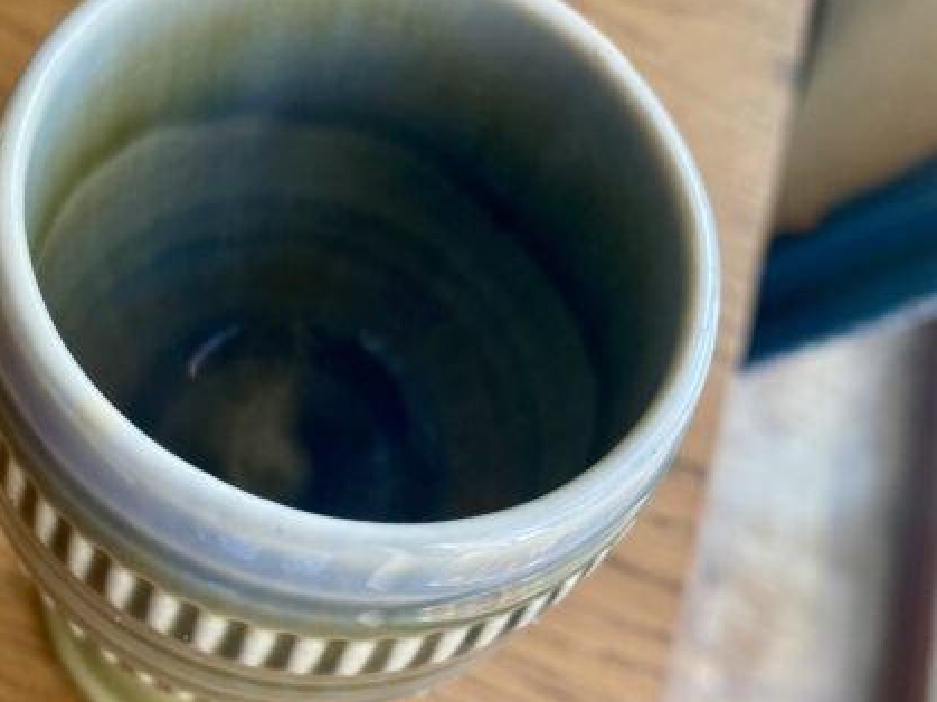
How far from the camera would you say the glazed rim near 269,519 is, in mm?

About 212 mm

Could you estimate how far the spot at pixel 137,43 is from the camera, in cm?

About 24.8 cm

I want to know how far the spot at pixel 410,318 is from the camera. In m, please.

About 0.295 m

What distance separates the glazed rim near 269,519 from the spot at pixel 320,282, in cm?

About 8.8 cm

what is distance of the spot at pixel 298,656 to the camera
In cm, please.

About 22.5 cm

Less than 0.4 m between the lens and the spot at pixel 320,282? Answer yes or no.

Yes

